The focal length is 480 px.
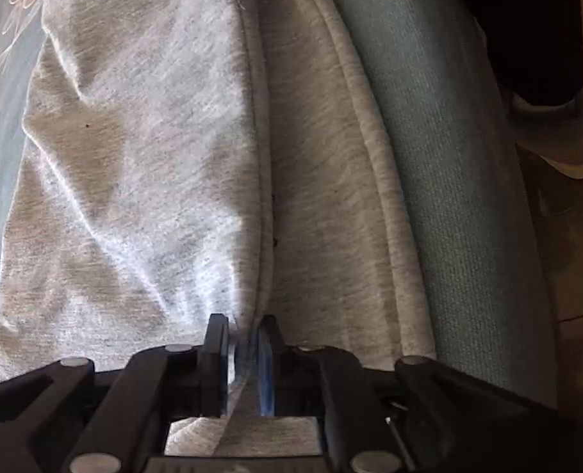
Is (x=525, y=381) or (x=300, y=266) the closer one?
(x=525, y=381)

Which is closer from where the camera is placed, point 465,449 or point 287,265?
point 465,449

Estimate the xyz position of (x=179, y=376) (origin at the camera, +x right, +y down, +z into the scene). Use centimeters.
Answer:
(-2.4, 3.0, 9.8)

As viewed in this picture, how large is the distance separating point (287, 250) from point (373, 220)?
0.032 meters

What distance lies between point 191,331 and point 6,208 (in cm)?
26.0

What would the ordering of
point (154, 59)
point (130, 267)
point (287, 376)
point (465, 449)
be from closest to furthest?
point (465, 449) → point (287, 376) → point (130, 267) → point (154, 59)

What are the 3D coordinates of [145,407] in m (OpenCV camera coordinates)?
(-0.024, 0.030, 0.075)

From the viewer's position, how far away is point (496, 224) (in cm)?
14.2

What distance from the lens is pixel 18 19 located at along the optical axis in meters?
0.464

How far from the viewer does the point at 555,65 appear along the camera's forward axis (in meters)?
0.381

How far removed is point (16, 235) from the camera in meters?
0.245

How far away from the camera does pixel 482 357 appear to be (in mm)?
130

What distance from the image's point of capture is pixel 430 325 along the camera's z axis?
0.138 metres

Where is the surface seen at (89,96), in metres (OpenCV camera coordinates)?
(-0.109, -0.076, 0.235)

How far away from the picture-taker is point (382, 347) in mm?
143

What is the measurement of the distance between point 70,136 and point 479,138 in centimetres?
19.9

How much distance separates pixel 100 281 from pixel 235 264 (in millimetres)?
80

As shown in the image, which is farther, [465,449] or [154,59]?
[154,59]

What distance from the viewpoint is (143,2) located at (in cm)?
22.3

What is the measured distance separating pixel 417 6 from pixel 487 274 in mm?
107

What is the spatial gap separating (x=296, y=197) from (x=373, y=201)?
3.0cm

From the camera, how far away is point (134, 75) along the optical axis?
218 mm

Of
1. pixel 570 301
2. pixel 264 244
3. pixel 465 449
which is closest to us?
pixel 465 449
